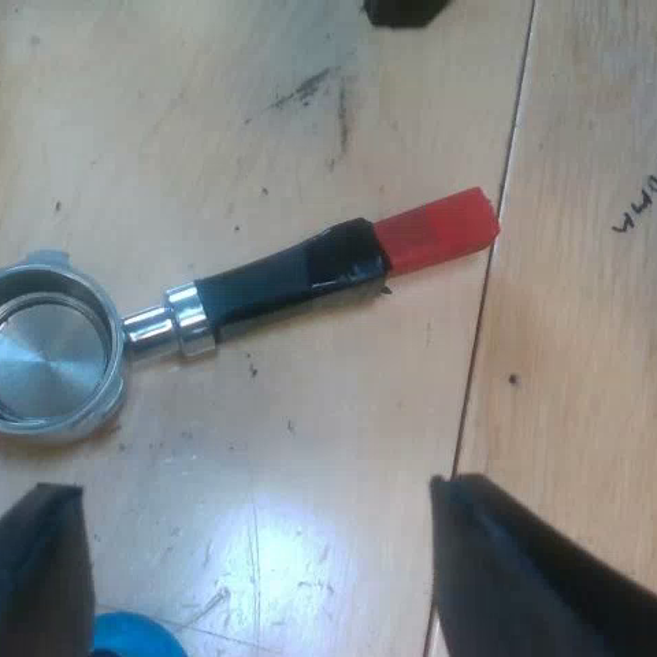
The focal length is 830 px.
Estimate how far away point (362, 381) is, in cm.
31.8
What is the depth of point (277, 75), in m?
0.367
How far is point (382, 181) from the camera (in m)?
0.351
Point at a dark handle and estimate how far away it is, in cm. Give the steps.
Position in the image: (340, 259)
Endpoints: (203, 305), (379, 245)
Apparent size = sqrt((379 - 203)^2 + (305 - 245)^2) = 186 px
Real size: about 6.9 cm
Depth = focal length * real size / apparent size = 830 * 6.9 / 186 = 30.8 cm
